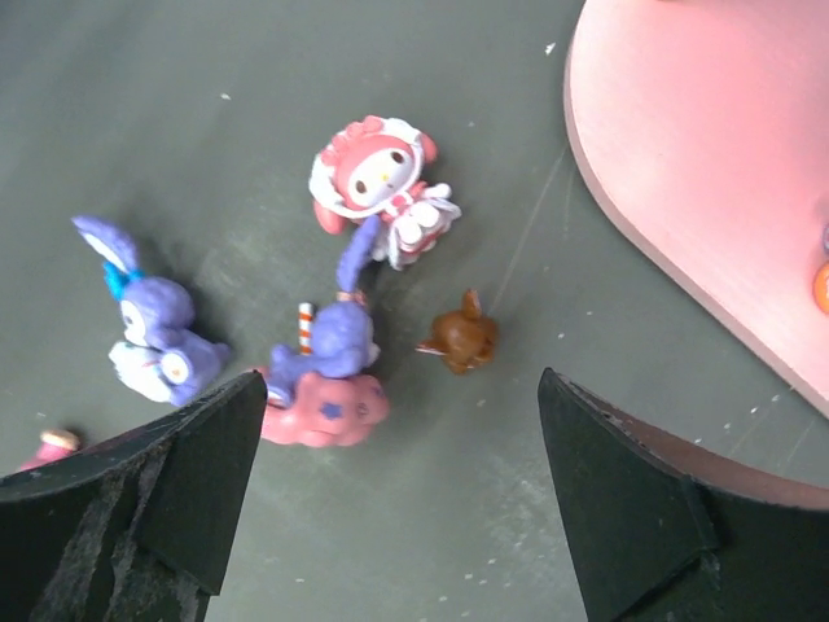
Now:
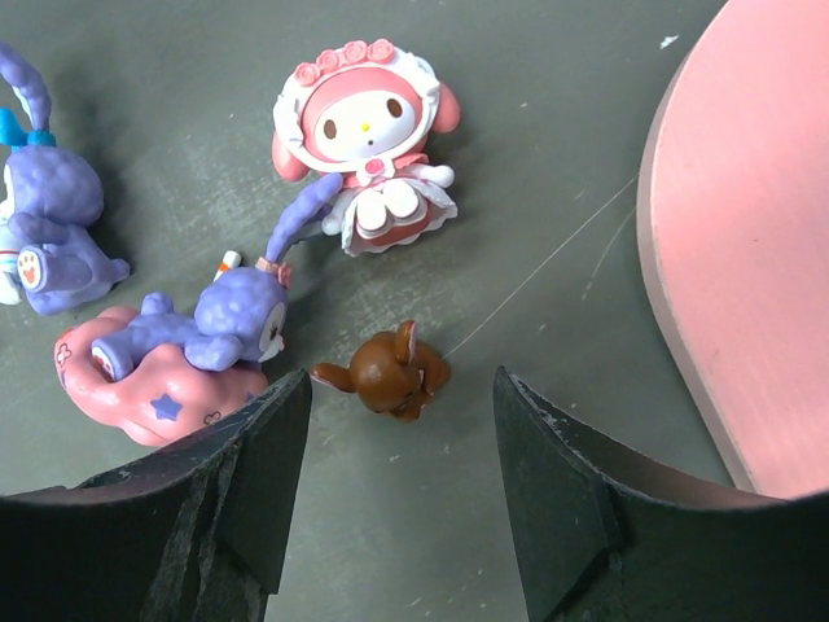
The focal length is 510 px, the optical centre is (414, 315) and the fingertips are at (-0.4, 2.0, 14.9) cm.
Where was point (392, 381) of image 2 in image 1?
[472, 334]
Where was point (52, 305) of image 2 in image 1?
[195, 390]
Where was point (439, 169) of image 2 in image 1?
[438, 187]
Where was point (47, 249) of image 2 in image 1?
[177, 350]
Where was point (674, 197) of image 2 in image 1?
[599, 147]
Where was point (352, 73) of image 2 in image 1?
[360, 144]
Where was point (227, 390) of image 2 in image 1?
[359, 387]
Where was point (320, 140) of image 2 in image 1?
[355, 197]
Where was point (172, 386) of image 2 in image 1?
[327, 396]
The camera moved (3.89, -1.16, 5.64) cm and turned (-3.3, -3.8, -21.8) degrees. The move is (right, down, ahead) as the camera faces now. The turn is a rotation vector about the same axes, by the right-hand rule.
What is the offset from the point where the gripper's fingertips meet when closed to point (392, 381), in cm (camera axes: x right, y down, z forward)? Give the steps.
Same point in image 1: (472, 334)
Lens distortion: small
Without the rotation = (472, 334) rotated by (3.3, 3.8, 21.8) degrees = (500, 332)
Shift in x = 500 − 392 = 108 px
Pixels from centre = 500 − 414 = 86 px
Depth = (focal length × move right − pixels from centre × move ahead) ÷ shift = (510 × 3.89 − 86 × 5.64) ÷ 108 = (1983.9 − 485.04) ÷ 108 = 1498.86 ÷ 108 = 13.9 cm
Right of the camera = (x − centre x) × depth ÷ focal length = (392 − 414) × 13.9 ÷ 510 = -0.6 cm
Down from the camera = (y − centre y) × depth ÷ focal length = (381 − 315) × 13.9 ÷ 510 = 1.8 cm
From the fingertips = (right, down, depth) − fingertips = (-0.6, 1.8, 13.9) − (-0.4, 2.0, 14.9) = (-0.2, -0.2, -1.0) cm
Is that point where the fingertips would close? yes
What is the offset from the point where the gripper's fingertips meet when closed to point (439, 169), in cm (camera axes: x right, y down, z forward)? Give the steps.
Same point in image 1: (438, 187)
Lens distortion: small
Without the rotation = (438, 187) rotated by (3.3, 3.8, 21.8) degrees = (525, 180)
Shift in x = 525 − 439 = 86 px
Pixels from centre = 525 − 414 = 111 px
Depth = (focal length × move right − pixels from centre × move ahead) ÷ shift = (510 × 3.89 − 111 × 5.64) ÷ 86 = (1983.9 − 626.04) ÷ 86 = 1357.86 ÷ 86 = 15.8 cm
Right of the camera = (x − centre x) × depth ÷ focal length = (439 − 414) × 15.8 ÷ 510 = 0.8 cm
Down from the camera = (y − centre y) × depth ÷ focal length = (169 − 315) × 15.8 ÷ 510 = -4.5 cm
From the fingertips = (right, down, depth) − fingertips = (0.8, -4.5, 15.8) − (-0.4, 2.0, 14.9) = (1.2, -6.5, 0.9) cm
Is that point where the fingertips would close? no
